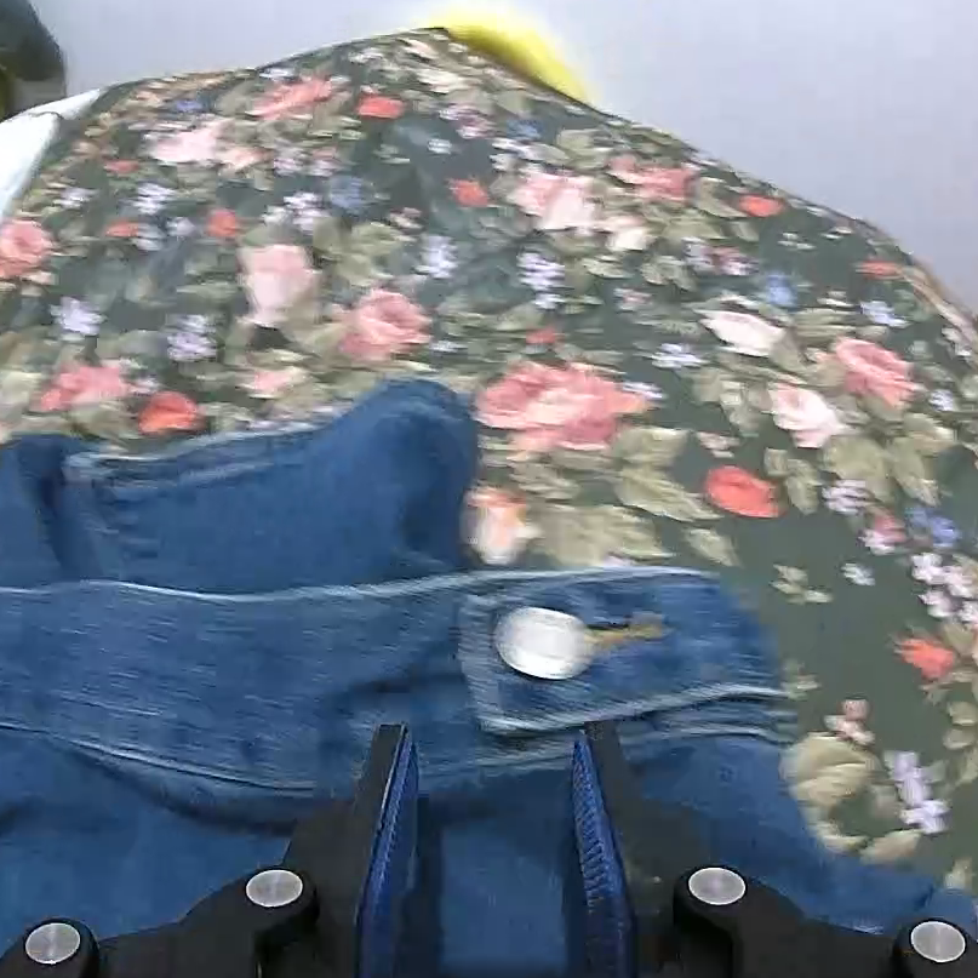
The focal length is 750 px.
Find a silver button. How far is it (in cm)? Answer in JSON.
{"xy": [544, 642], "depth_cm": 15.9}
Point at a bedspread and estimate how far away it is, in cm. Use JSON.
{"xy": [705, 369], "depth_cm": 30.6}
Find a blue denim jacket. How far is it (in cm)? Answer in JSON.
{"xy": [167, 653], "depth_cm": 17.4}
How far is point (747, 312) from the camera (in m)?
0.36
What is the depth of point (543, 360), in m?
0.30
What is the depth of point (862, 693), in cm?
21.5
